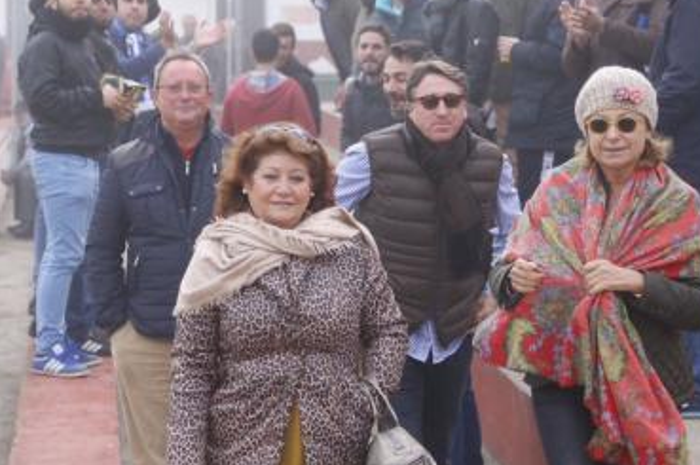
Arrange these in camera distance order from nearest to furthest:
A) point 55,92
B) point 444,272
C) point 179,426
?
point 179,426
point 444,272
point 55,92

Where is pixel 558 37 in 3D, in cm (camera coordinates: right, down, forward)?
(101, -94, 966)

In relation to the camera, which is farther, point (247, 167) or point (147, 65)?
point (147, 65)

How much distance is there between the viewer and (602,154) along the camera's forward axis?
220 inches

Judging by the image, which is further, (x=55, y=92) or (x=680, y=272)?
(x=55, y=92)

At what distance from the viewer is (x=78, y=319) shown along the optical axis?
426 inches

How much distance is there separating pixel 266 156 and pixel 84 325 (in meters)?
5.55

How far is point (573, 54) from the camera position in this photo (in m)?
8.70

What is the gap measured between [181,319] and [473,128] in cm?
271

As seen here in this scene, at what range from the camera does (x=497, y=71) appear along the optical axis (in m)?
11.2

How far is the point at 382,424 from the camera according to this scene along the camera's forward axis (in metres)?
5.28

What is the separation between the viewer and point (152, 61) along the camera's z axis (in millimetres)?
11096

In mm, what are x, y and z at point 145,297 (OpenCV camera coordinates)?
(-689, 216, 6812)

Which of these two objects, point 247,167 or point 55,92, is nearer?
point 247,167

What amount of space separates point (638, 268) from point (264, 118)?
6.67m

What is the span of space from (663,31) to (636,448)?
2.50 m

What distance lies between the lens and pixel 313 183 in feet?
17.8

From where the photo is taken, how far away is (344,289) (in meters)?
5.21

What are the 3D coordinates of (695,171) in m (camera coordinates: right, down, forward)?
(1.28, -0.22, 7.40)

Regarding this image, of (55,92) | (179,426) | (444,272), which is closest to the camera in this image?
(179,426)

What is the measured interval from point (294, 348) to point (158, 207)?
1814 millimetres

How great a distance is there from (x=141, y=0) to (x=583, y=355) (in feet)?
20.8

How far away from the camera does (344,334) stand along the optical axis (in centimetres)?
519
